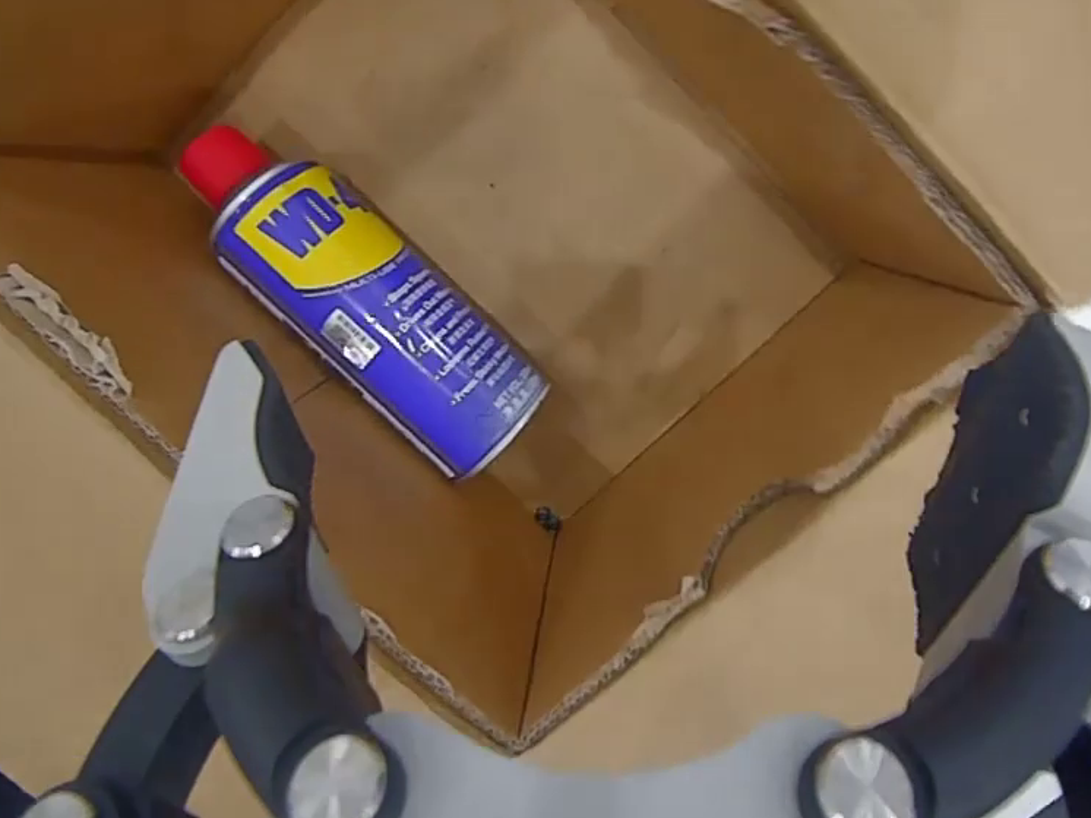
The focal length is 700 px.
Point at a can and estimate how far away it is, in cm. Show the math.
Position in the image: (296, 237)
Edges: (195, 140), (513, 437)
Span in pixels = √((513 − 195)² + (437 − 140)²) = 435 px
Physical span ≈ 19.5 cm
Depth = focal length × physical span ÷ span in pixels = 700 × 19.5 ÷ 435 = 31.4 cm
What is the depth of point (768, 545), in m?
0.228
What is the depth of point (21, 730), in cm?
21.8
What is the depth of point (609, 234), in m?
0.359
